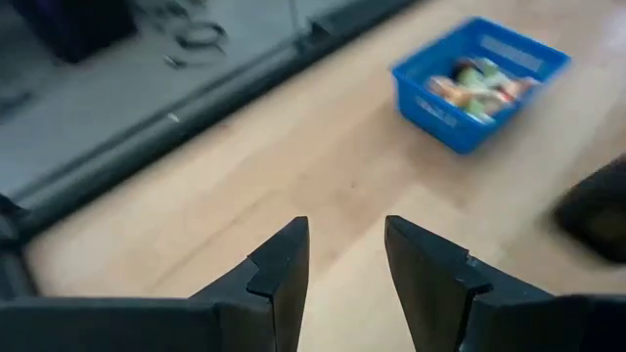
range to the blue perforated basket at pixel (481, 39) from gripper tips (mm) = 373
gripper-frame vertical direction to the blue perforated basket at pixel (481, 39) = up
